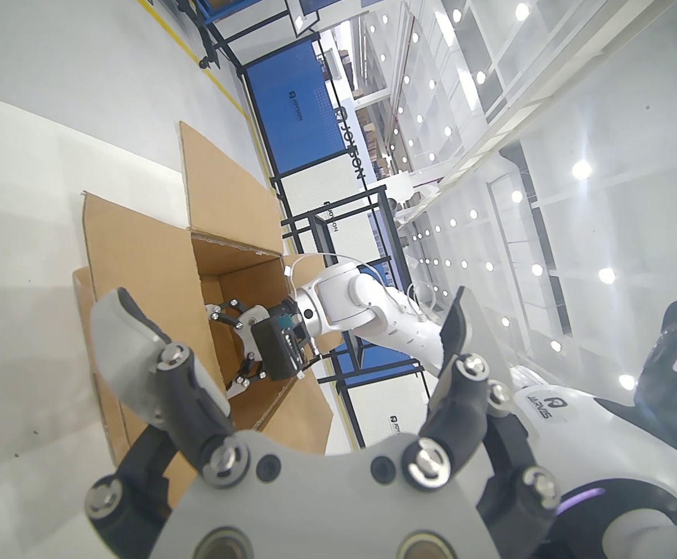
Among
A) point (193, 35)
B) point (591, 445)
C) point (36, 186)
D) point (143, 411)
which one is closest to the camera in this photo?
point (143, 411)

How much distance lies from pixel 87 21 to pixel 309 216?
1.396 m

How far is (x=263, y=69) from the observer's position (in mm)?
3164

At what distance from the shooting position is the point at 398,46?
452.9 centimetres

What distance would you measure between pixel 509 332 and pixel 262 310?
616.5 cm

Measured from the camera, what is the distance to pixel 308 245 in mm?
3393

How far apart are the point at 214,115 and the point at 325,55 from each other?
72.64 inches

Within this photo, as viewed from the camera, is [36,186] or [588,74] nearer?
[36,186]

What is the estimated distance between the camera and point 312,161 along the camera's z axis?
10.671 ft

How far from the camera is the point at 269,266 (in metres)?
0.560

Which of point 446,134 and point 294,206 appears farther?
point 446,134

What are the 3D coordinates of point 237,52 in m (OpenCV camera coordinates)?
(-1.181, -2.655, 2.958)

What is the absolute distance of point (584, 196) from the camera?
3.698 meters

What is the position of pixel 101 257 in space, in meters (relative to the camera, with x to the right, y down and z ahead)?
(-0.144, -0.014, 0.152)

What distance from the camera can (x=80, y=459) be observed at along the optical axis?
0.765 ft

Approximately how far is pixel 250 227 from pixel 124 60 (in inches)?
67.14

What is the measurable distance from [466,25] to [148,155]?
16.432 feet

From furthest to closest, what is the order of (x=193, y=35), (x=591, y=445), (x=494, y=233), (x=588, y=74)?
(x=494, y=233)
(x=588, y=74)
(x=193, y=35)
(x=591, y=445)

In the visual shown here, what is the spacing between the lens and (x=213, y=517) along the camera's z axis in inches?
2.00

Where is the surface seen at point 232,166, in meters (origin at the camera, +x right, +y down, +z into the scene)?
(-0.148, -0.159, 0.367)

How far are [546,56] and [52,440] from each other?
5056 millimetres

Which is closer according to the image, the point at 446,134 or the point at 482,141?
the point at 482,141

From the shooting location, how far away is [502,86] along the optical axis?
152.81 inches
